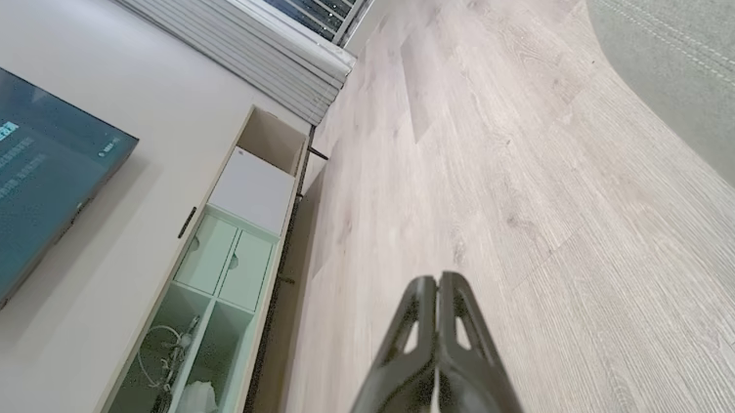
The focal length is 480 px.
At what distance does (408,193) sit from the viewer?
1.51 meters

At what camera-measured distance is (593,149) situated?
81.0 cm

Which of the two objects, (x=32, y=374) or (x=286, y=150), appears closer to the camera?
(x=32, y=374)

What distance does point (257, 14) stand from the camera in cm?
346.5

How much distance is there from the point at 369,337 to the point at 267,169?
1275 millimetres

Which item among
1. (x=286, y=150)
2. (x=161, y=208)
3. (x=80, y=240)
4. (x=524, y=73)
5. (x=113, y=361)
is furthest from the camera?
(x=286, y=150)

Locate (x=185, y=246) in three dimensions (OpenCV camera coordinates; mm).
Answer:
(-611, 138, 1744)

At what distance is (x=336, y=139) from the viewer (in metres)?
2.93

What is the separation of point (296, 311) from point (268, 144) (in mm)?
1050

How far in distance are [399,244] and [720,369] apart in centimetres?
96.8

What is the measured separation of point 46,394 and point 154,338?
1.007 feet

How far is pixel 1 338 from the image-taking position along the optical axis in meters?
1.54

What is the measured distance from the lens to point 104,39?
3.05 m

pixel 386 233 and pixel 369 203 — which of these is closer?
pixel 386 233

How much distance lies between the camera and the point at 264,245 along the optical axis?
6.475 feet

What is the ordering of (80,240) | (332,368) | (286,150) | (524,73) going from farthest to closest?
(286,150) > (80,240) > (332,368) > (524,73)

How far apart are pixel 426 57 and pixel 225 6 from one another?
1932mm

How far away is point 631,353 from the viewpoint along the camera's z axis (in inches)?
22.25

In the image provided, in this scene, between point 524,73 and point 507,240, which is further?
point 524,73

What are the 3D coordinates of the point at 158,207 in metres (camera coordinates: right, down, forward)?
(-0.912, 0.006, 2.286)

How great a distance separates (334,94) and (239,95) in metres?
0.68

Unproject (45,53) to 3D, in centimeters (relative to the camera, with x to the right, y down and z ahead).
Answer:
(-161.6, -77.6, 265.7)

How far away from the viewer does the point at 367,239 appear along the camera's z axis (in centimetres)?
163.2
